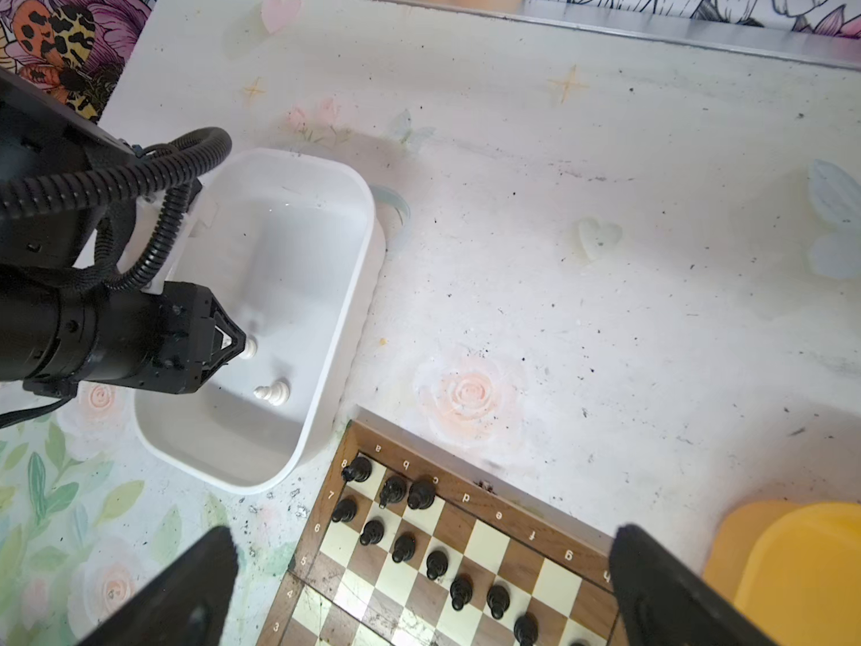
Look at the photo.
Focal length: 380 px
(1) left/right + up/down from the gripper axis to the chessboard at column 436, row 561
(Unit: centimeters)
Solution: Shift 1.1 cm right and 17.9 cm down.
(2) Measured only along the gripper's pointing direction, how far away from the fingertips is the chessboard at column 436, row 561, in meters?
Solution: 0.115 m more.
